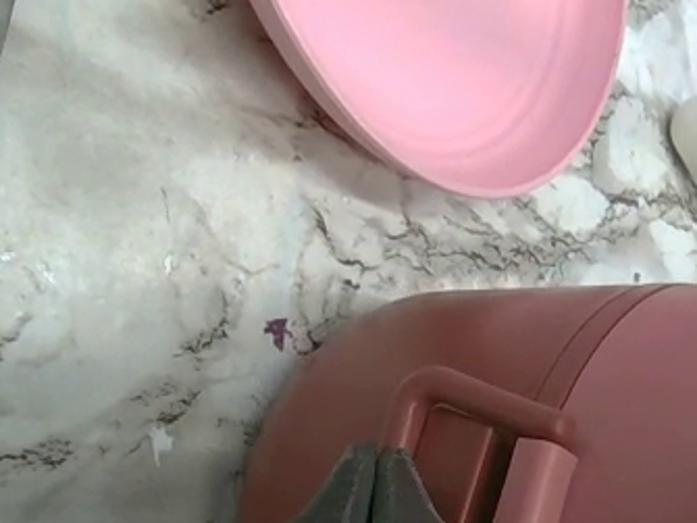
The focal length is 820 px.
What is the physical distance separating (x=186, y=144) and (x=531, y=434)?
0.12 metres

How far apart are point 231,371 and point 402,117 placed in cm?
9.9

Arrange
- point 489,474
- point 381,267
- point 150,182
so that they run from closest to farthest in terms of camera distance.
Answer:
1. point 489,474
2. point 150,182
3. point 381,267

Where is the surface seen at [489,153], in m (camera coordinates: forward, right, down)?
(0.285, 0.049, -0.037)

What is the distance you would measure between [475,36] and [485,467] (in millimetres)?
192

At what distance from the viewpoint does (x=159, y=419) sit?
0.20 meters

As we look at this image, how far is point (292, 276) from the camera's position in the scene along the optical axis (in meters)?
0.24

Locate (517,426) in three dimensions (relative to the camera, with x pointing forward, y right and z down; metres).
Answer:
(0.140, 0.030, 0.029)

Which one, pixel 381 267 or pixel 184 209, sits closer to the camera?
pixel 184 209

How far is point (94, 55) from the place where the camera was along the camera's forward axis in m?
0.20

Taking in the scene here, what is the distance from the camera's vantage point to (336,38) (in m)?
0.24

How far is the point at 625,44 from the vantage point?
385 mm

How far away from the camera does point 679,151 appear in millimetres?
413

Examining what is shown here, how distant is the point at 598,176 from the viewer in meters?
0.36

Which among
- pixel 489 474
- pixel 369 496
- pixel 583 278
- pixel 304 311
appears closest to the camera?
pixel 369 496

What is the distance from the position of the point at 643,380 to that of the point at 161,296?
119 millimetres

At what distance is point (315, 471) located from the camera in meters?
0.19

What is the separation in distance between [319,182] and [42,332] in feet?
0.30

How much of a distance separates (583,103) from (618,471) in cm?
20.8

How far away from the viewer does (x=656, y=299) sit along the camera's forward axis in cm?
15.7

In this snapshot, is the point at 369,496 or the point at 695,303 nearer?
the point at 369,496

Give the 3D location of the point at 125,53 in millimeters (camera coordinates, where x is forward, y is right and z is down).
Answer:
(202, -51, -48)
